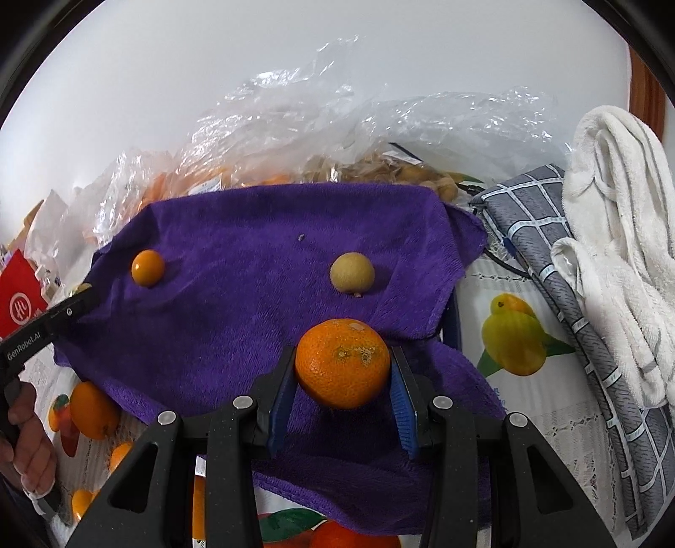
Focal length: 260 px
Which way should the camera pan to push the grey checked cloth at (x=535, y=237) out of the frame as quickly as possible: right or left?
Left.
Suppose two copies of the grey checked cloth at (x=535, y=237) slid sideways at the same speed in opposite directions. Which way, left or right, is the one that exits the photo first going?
Right.
